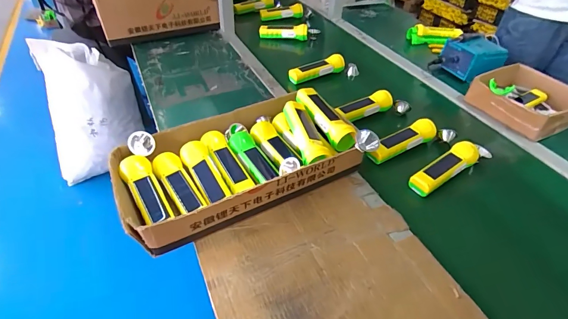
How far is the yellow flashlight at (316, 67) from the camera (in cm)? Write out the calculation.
Edge pixels: (288, 79), (344, 60)
Real size ≈ 16.8 cm
Size in the image = √((344 - 288)² + (79 - 60)²) = 59 px
Focal length ≈ 330 px
Depth = focal length × real size / size in the image = 330 × 16.8 / 59 = 94.0 cm
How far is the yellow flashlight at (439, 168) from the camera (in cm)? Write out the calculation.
Edge pixels: (411, 189), (476, 145)
Real size ≈ 15.5 cm
Size in the image = √((476 - 411)² + (189 - 145)²) = 78 px
Depth = focal length × real size / size in the image = 330 × 15.5 / 78 = 65.6 cm
